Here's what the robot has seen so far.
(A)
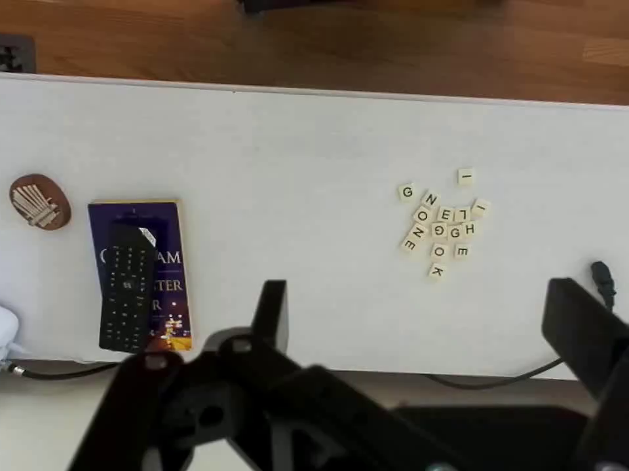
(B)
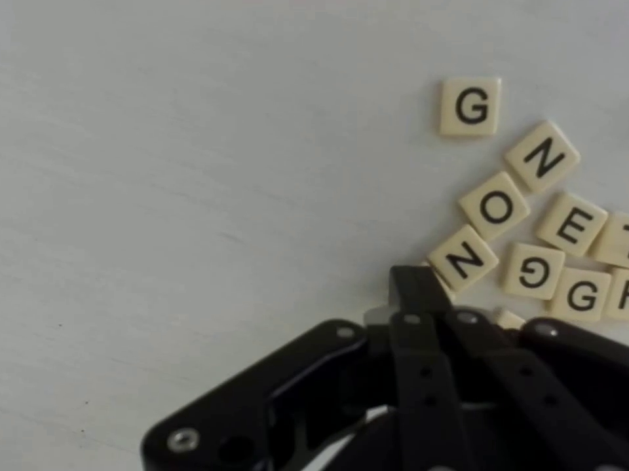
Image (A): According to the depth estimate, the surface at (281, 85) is 117 centimetres from the camera.
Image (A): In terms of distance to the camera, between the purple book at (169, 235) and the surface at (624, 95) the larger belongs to the surface at (624, 95).
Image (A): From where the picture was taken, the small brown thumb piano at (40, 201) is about 60 centimetres away.
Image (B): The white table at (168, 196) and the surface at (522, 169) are 12 centimetres apart.
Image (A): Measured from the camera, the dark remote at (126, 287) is 58 centimetres away.
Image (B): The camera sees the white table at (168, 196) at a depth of 17 centimetres.
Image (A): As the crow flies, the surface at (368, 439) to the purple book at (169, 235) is 53 centimetres.
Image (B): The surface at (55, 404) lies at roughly 19 centimetres from the camera.
